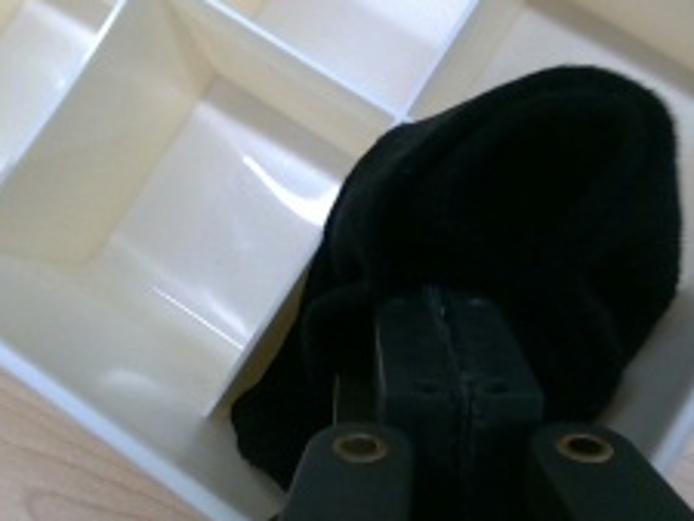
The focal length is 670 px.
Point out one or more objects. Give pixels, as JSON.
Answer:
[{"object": "black sock", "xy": [522, 217]}]

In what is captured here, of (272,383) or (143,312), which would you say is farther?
(143,312)

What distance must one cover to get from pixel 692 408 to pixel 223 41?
0.368 ft

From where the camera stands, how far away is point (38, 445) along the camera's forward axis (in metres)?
0.17

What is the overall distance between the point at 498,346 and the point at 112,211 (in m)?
0.12

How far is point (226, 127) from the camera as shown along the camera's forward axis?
0.567 feet

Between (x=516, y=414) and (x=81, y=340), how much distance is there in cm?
7.8

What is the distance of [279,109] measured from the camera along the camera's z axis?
0.17m

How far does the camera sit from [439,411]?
7.5 centimetres

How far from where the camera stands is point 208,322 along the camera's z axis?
16.7 cm

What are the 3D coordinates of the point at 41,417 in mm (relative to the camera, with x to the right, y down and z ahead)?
(-77, 40, 170)

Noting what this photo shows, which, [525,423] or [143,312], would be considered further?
[143,312]

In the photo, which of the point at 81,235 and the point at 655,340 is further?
the point at 81,235

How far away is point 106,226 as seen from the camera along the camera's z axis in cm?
16.7

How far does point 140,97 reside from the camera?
0.494 ft

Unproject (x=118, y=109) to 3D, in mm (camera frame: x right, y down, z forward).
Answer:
(-48, -32, 145)

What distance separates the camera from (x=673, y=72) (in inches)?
6.37

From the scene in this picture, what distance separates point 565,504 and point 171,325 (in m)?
0.12
